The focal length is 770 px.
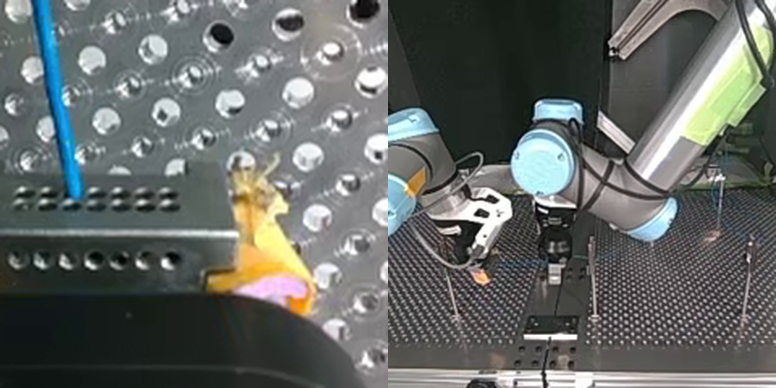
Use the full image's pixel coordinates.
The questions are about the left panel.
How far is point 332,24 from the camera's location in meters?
0.22

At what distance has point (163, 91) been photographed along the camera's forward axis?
240 mm

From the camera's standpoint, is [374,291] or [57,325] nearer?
[57,325]

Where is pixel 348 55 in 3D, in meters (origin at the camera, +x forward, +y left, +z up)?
(0.227, -0.044, 0.040)

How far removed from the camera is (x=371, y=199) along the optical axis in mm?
244

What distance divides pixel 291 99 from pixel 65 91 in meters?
0.07

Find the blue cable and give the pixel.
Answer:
(47, 16)

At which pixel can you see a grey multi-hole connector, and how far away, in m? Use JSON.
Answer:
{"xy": [96, 230], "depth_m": 0.112}

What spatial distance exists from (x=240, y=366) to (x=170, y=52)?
168 millimetres

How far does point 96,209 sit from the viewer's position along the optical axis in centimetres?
11.7

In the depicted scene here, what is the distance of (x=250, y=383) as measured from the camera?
77 mm

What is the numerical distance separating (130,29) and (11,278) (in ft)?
0.44

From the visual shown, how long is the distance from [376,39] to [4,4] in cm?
11.3

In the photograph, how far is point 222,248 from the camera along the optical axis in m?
0.11

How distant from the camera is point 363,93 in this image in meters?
0.23

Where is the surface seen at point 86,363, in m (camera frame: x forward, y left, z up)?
(0.078, 0.011, -0.017)

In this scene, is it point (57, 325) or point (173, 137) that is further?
point (173, 137)

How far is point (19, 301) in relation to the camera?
85mm

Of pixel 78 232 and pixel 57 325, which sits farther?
pixel 78 232
